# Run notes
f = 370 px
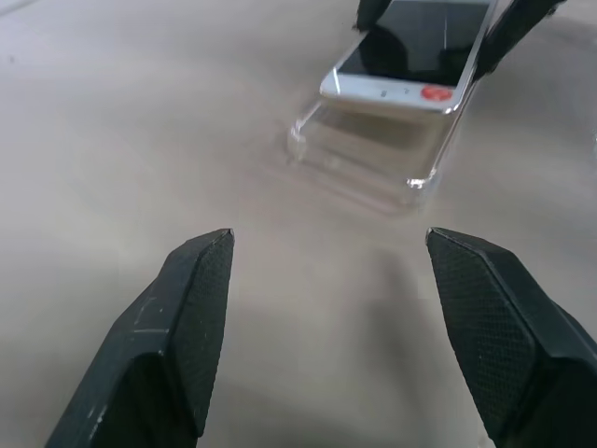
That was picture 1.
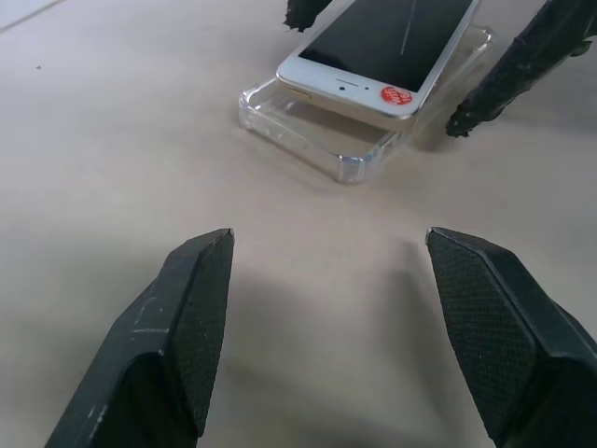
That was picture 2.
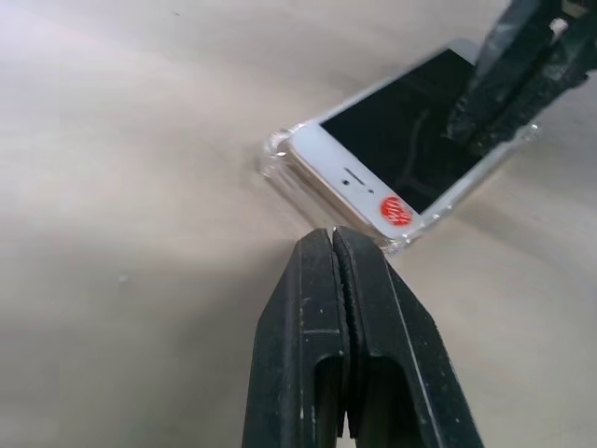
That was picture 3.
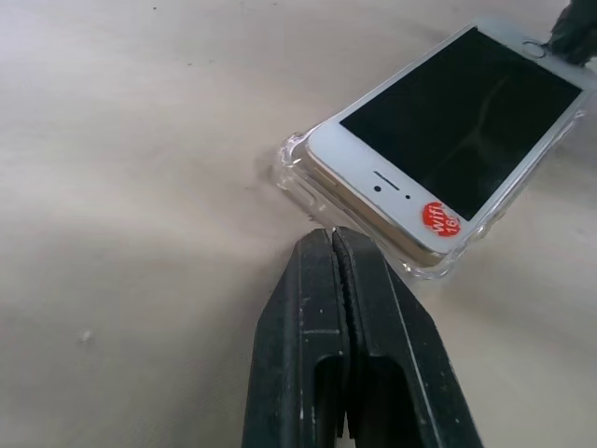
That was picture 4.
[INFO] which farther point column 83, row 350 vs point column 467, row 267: Point column 467, row 267
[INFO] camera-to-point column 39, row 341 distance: 8.2 cm
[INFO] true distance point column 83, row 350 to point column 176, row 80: 9.3 cm
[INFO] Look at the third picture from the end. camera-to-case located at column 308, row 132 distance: 14.1 cm
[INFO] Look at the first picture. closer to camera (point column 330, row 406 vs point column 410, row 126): Point column 330, row 406
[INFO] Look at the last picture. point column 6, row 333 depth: 8.2 cm
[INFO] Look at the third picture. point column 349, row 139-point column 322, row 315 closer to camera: Point column 322, row 315
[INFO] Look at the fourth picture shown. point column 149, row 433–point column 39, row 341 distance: 3.4 cm
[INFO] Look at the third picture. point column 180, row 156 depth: 12.1 cm
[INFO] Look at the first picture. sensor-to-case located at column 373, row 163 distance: 14.7 cm
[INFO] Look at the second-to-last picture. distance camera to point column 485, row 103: 12.1 cm
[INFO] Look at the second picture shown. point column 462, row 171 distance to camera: 12.8 cm
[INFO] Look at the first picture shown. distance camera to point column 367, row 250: 11.9 cm
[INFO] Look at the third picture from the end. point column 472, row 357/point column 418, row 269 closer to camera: Point column 472, row 357
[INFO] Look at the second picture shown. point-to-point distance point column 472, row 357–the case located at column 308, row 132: 9.6 cm
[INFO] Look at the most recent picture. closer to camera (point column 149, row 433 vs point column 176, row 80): Point column 149, row 433
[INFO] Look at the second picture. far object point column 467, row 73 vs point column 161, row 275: Point column 467, row 73
